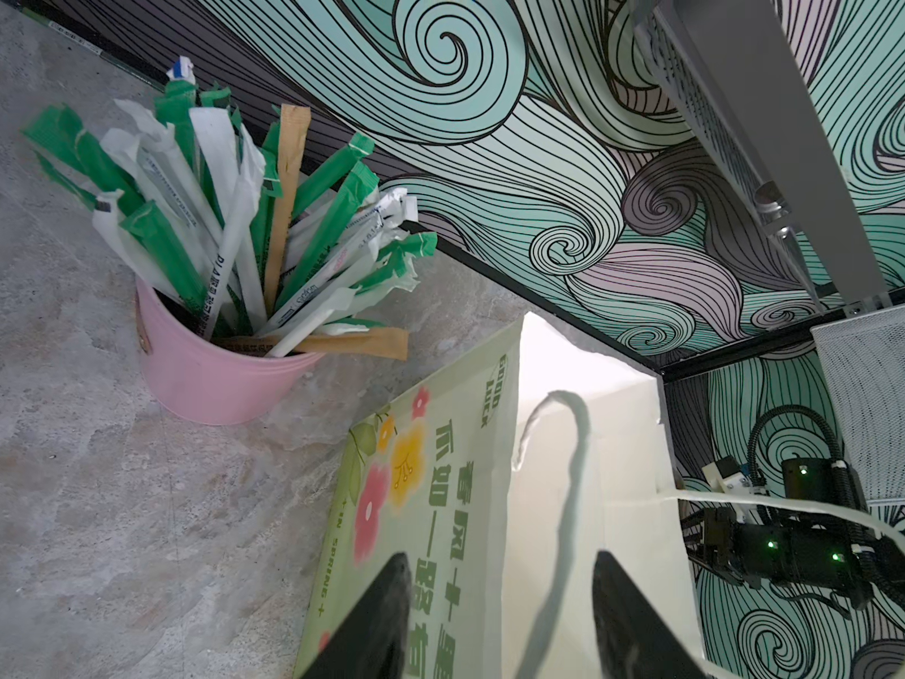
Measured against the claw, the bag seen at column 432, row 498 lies left.
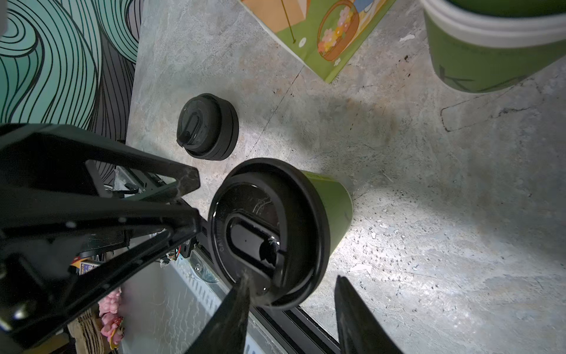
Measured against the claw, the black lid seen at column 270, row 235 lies left.
